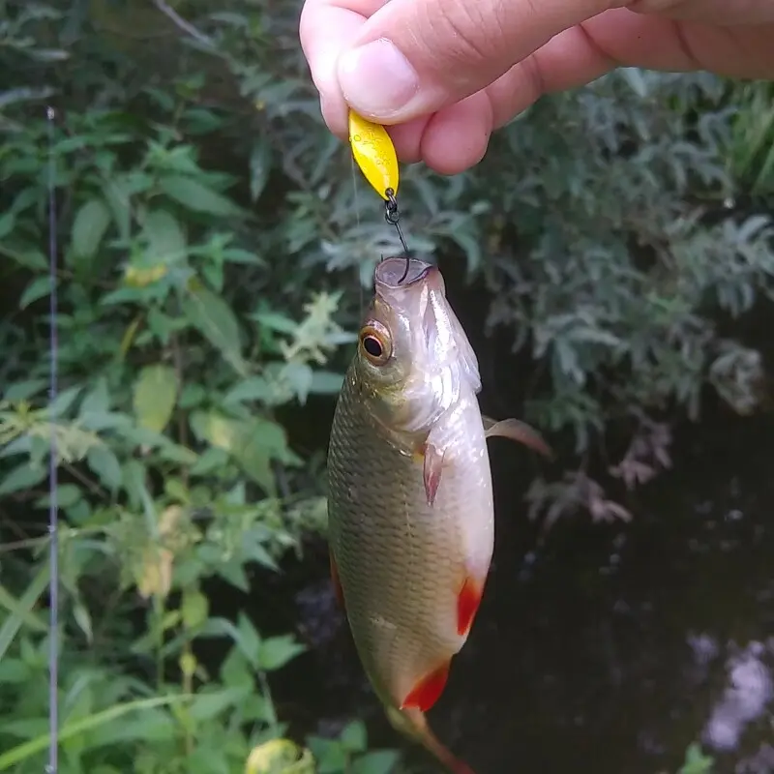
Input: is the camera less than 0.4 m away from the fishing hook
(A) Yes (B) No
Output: (A)
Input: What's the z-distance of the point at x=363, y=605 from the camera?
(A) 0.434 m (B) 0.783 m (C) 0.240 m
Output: (C)
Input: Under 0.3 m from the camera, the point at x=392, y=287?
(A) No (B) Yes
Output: (B)
